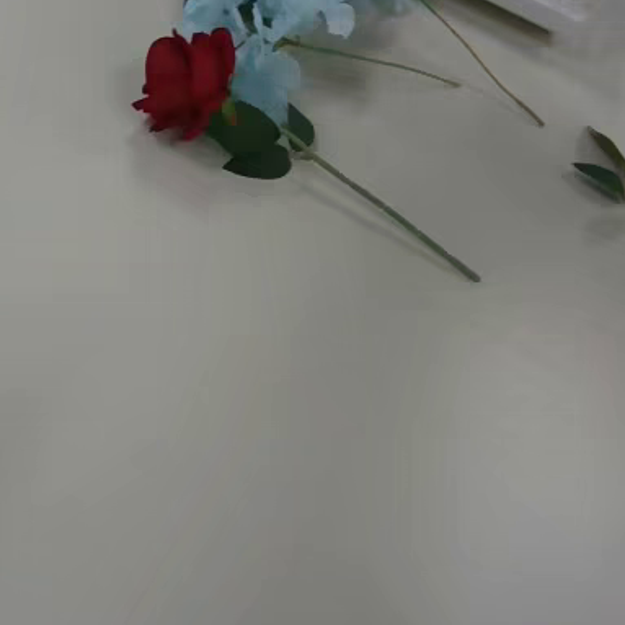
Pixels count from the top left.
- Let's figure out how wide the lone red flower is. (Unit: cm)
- 6.2 centimetres.
